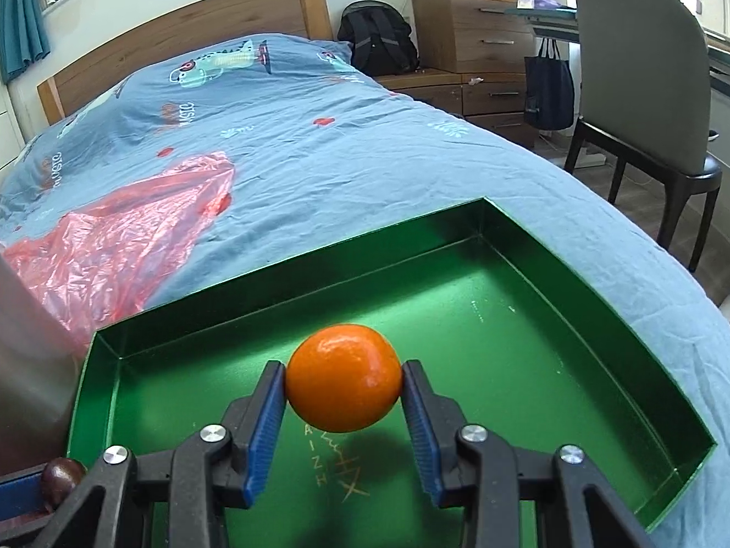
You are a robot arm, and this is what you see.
**Question:** How much jaw opening does the orange located at 344,372 require?
(A) 39 millimetres
(B) 81 millimetres
(C) 168 millimetres
**Answer:** (A) 39 millimetres

**Question:** Estimate the distance from the camera to the blue bedcover located at 335,156.
(A) 406 millimetres
(B) 199 millimetres
**Answer:** (A) 406 millimetres

**Question:** Depth reading at the orange located at 344,372?
(A) 203 millimetres
(B) 104 millimetres
**Answer:** (B) 104 millimetres

